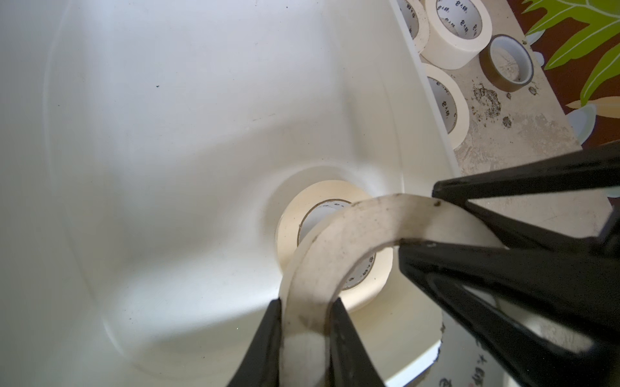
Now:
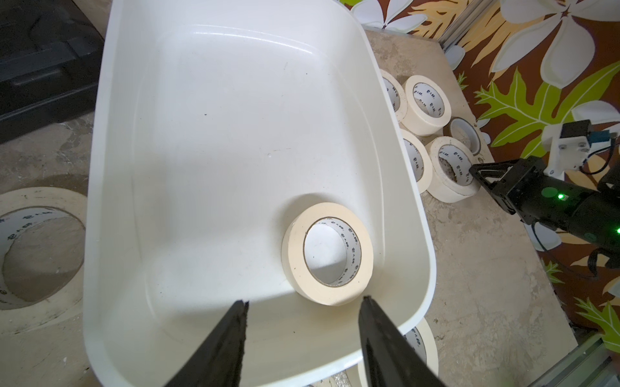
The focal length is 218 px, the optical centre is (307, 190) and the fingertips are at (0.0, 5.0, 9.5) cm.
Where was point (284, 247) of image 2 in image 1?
[276, 244]
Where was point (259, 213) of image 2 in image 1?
[243, 206]
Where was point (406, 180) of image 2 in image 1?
[435, 137]
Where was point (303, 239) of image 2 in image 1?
[297, 234]
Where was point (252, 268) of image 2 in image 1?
[240, 273]
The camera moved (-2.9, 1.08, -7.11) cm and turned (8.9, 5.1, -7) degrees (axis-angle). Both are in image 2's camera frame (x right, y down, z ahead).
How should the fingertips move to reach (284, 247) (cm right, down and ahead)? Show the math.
Match in image 1: (276, 244)
Lens distortion: small
Corrected for the turn = (276, 244) rotated by (-8.9, -5.1, 7) degrees = (245, 277)
Shift in x = 245 - 284 = -39 px
Pixels from centre = 245 - 307 = -62 px
Depth = (focal length * move right - pixels from centre * move ahead) / shift = (218 * (-2.9) - (-62) * (-7.11)) / (-39) = (-632.2 - 440.82) / (-39) = -1073.02 / (-39) = 27.5 cm
Right of the camera ~ -2.9 cm
Down from the camera ~ 6.8 cm
From the fingertips = (right, down, depth) - fingertips = (-2.9, 6.8, 27.5) - (0.0, 5.0, 9.5) = (-2.9, 1.8, 18.0) cm
Would closing now pinch that exact spot? no
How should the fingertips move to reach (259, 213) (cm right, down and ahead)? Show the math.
Match in image 1: (243, 206)
Lens distortion: small
Corrected for the turn = (243, 206) rotated by (-8.9, -5.1, 7) degrees = (216, 232)
Shift in x = 216 - 259 = -43 px
Pixels from centre = 216 - 307 = -91 px
Depth = (focal length * move right - pixels from centre * move ahead) / shift = (218 * (-2.9) - (-91) * (-7.11)) / (-43) = (-632.2 - 647.01) / (-43) = -1279.21 / (-43) = 29.7 cm
Right of the camera = (x - centre x) * depth / focal length = (259 - 307) * 29.7 / 218 = -6.5 cm
Down from the camera = (y - centre y) * depth / focal length = (213 - 190) * 29.7 / 218 = 3.1 cm
From the fingertips = (right, down, depth) - fingertips = (-6.5, 3.1, 29.7) - (0.0, 5.0, 9.5) = (-6.5, -1.9, 20.2) cm
Would closing now pinch that exact spot? no
